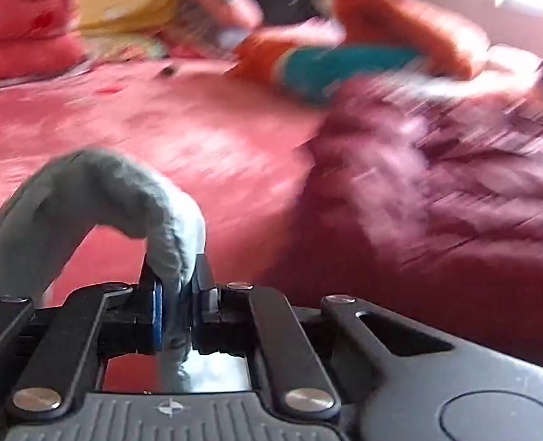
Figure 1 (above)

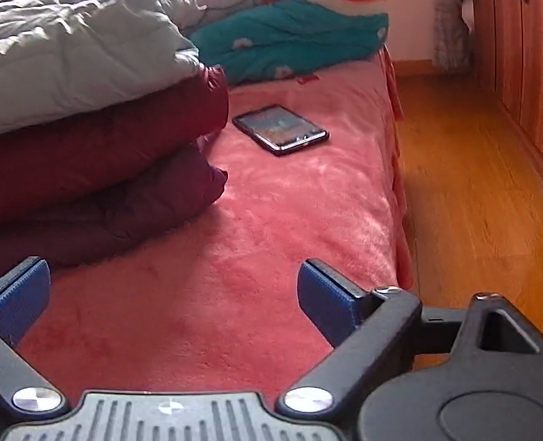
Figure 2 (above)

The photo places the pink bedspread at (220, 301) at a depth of 292mm.
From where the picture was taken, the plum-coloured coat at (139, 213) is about 327mm away.
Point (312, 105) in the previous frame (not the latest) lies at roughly 952mm from the camera.
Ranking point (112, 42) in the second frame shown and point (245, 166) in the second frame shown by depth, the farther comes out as point (245, 166) in the second frame shown.
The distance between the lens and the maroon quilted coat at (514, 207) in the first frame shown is 268mm.
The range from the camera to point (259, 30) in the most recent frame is 655mm.
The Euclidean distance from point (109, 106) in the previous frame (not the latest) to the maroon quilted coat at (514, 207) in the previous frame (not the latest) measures 770mm.
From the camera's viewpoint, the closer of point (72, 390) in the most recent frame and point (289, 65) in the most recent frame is point (72, 390) in the most recent frame.
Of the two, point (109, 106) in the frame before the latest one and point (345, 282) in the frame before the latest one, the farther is point (109, 106) in the frame before the latest one.
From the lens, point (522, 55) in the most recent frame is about 1190mm away.
